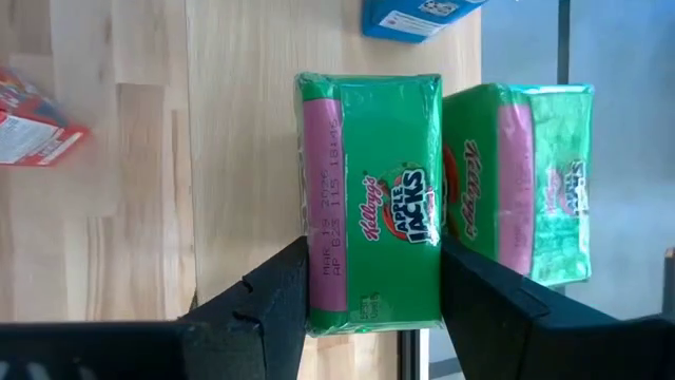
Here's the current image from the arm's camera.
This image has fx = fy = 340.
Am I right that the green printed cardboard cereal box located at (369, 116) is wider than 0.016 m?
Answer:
yes
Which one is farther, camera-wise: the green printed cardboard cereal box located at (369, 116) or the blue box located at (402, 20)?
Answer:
blue box
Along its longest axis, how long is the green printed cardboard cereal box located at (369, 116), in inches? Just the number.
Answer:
2.6
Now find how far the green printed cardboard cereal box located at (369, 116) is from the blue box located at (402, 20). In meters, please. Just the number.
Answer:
0.128
